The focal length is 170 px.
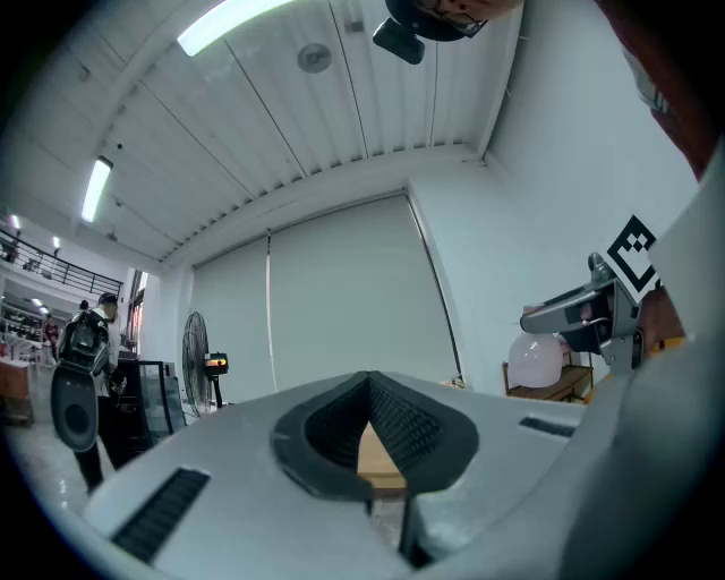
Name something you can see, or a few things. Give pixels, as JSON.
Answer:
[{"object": "pale container", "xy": [537, 360]}]

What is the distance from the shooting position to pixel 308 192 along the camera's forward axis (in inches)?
67.77

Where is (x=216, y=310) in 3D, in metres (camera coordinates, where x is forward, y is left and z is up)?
(1.938, 2.041, -0.315)

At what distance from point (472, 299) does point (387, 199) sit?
1.41m

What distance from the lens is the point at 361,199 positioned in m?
1.88

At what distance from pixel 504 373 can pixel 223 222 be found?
11.673 ft

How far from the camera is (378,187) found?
1796 mm

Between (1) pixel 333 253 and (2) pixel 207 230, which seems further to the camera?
(2) pixel 207 230

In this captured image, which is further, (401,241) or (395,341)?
(401,241)

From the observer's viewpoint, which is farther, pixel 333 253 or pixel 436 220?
pixel 333 253

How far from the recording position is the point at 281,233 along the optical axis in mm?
2016

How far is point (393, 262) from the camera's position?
1632 mm

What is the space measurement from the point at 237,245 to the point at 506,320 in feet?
10.80

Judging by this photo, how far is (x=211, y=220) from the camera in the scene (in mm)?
1916

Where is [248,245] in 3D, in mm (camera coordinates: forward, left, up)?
(2098, 1615, 606)

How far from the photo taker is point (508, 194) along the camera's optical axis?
4.586ft

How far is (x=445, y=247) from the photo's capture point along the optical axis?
53.83 inches

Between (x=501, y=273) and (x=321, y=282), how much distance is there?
5.520 feet
